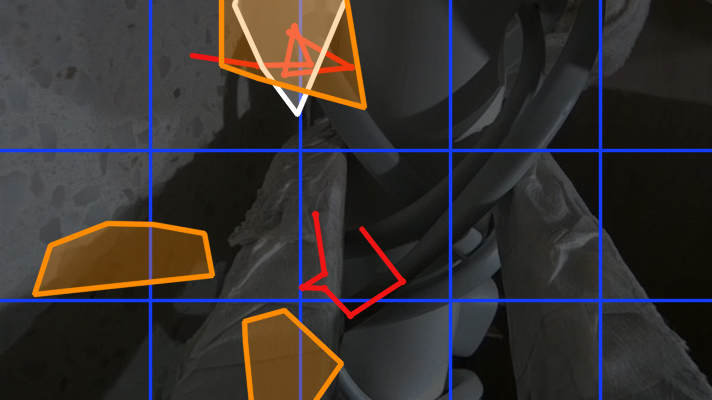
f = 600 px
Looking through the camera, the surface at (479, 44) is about 0.112m away.
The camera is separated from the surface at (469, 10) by 0.109m.
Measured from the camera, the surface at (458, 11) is 0.109m away.
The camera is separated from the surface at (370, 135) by 0.117m.
